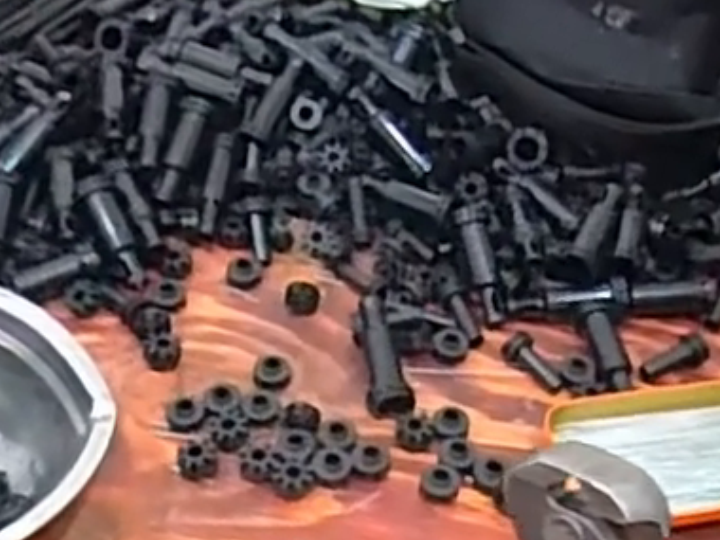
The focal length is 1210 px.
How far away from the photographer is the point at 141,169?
0.72 metres

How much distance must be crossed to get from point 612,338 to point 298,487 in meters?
0.19

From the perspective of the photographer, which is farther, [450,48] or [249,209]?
[450,48]

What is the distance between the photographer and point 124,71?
75.9cm

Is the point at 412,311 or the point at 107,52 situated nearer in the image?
the point at 412,311

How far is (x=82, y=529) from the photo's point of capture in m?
0.57

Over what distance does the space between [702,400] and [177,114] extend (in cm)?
34.6

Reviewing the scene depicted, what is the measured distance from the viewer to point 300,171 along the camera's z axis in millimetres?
727

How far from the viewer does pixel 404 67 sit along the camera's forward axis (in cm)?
78.2

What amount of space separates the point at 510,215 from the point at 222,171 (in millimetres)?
172

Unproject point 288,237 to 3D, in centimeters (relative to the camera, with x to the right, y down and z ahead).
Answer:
(-4.1, -1.8, 71.1)

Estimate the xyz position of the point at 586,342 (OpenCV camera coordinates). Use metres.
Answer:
(0.123, 0.039, 0.648)

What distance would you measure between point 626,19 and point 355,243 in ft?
0.76

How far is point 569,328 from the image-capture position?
65.7 centimetres

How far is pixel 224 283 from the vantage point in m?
0.69

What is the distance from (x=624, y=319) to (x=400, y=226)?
14.2 centimetres

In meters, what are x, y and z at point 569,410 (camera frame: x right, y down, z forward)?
(0.107, 0.071, 0.606)

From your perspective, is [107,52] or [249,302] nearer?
[249,302]

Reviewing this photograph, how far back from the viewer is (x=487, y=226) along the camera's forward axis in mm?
682

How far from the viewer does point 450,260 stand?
27.24 inches

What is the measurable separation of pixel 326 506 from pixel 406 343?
0.11 m
